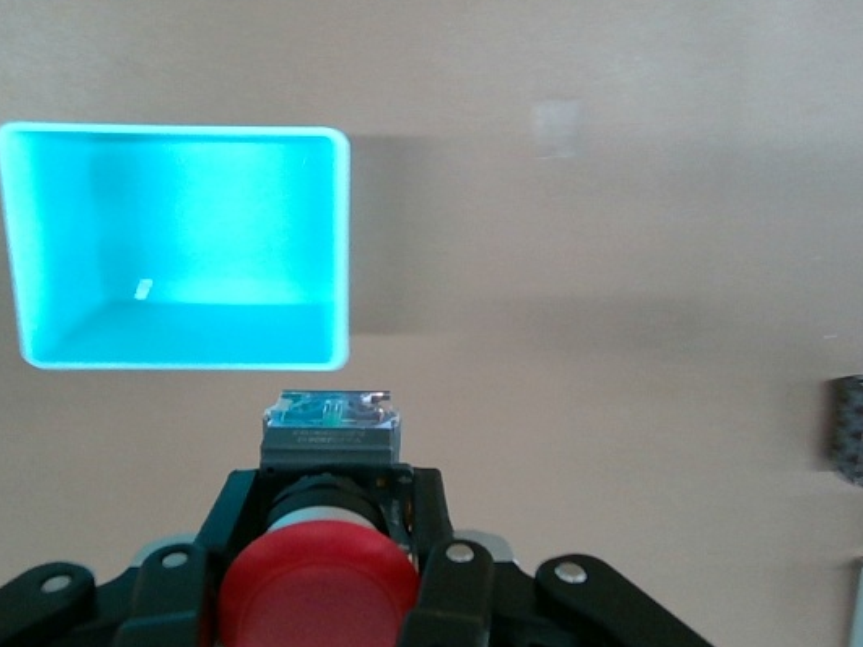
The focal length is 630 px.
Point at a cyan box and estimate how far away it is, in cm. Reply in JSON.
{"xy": [174, 248], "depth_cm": 34.3}
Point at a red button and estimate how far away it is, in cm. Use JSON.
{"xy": [320, 591], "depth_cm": 11.3}
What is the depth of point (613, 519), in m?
0.40
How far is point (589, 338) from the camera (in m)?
0.36
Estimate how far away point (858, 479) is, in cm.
36.9
